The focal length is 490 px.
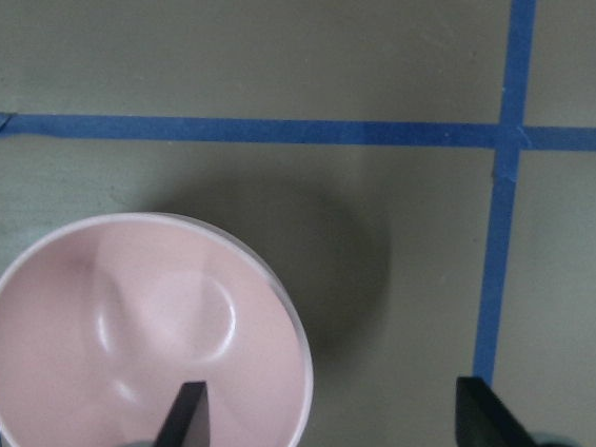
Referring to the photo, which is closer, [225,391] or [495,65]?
[495,65]

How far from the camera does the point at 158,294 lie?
22.0 centimetres

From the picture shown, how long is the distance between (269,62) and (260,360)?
0.12m

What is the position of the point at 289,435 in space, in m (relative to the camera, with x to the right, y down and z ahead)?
(-0.003, 0.077, 0.179)

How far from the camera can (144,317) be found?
22.3 cm

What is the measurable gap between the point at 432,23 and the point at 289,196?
9.1cm

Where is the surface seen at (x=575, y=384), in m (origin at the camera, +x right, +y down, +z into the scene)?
(0.129, 0.075, 0.229)

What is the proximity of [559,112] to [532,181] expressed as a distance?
0.099 feet

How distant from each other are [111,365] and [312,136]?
13.6cm

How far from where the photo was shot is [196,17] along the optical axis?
0.20 meters

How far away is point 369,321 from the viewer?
0.22 m

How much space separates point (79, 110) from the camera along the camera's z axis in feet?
0.68

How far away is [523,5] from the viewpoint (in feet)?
0.64

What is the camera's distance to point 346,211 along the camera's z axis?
214mm

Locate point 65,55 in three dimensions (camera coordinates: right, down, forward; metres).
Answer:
(-0.097, -0.070, 0.203)

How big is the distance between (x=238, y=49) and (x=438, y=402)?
184 millimetres

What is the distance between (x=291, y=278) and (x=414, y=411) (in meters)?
0.09

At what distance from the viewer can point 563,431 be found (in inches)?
9.21

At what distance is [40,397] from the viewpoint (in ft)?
0.64
